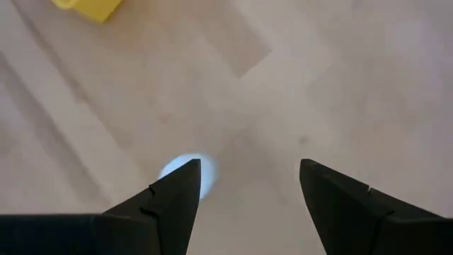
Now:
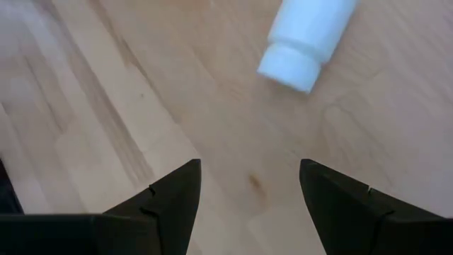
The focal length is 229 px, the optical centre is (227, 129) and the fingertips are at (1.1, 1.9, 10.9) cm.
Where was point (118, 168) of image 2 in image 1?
[64, 187]
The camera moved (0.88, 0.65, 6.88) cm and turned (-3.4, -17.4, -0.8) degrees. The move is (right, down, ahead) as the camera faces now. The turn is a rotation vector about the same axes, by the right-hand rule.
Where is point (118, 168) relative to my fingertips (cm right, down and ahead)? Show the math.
Match in image 1: (64, 187)
Lens distortion: small
Without the rotation = (64, 187) rotated by (3.4, 17.4, 0.8) degrees = (153, 164)
Parallax in x = 153 - 118 = 35 px
Pixels from centre = 153 - 227 = -74 px
Depth = (focal length × move right - pixels from centre × move ahead) / parallax = (229 × 0.88 - (-74) × 6.88) / 35 = (201.52 - (-509.12)) / 35 = 710.64 / 35 = 20.3 cm
Right of the camera = (x - centre x) × depth / focal length = (118 - 227) × 20.3 / 229 = -9.7 cm
Down from the camera = (y - centre y) × depth / focal length = (168 - 129) × 20.3 / 229 = 3.5 cm
From the fingertips = (right, down, depth) - fingertips = (-9.7, 3.5, 20.3) - (1.1, 1.9, 10.9) = (-10.8, 1.6, 9.4) cm
Would closing now pinch that exact spot? no
